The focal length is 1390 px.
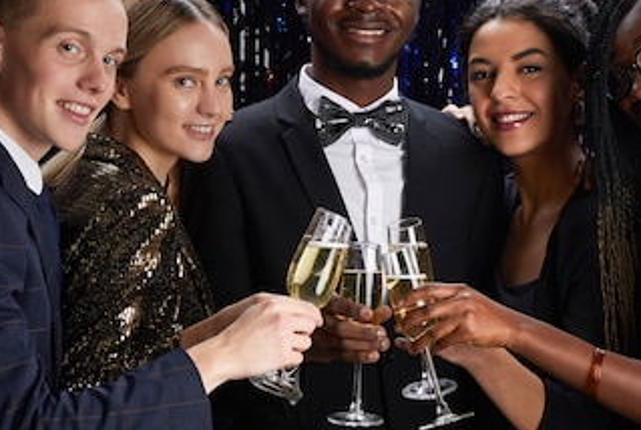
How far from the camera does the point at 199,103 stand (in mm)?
2694

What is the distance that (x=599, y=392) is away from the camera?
2.46 m

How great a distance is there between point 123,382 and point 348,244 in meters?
0.52

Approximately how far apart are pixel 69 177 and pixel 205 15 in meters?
0.49

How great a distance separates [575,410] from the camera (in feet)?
8.92

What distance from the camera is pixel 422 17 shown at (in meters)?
4.21

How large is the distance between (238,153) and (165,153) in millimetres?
238

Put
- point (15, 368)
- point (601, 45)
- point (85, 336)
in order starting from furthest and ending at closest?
point (601, 45)
point (85, 336)
point (15, 368)

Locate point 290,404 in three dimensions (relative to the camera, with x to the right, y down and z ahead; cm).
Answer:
(-6, 38, 275)

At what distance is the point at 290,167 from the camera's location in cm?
289

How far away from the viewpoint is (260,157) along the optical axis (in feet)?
9.53

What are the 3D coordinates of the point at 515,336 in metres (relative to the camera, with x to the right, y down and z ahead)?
(0.34, 0.21, 2.41)

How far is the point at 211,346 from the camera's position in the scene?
201 cm

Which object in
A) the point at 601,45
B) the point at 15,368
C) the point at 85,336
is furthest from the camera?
the point at 601,45

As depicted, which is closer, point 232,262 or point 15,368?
point 15,368

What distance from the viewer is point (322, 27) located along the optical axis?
3.11 metres

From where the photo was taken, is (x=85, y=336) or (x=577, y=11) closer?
(x=85, y=336)

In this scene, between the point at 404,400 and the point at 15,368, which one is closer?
the point at 15,368

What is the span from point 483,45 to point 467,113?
23 centimetres

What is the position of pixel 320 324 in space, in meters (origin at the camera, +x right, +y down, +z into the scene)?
(0.00, 0.18, 2.23)

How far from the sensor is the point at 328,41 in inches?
122

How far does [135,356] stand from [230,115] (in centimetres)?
63

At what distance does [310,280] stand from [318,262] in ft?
0.11
